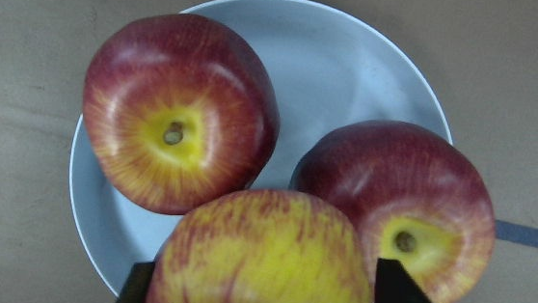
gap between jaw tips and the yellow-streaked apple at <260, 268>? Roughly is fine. ~49 mm
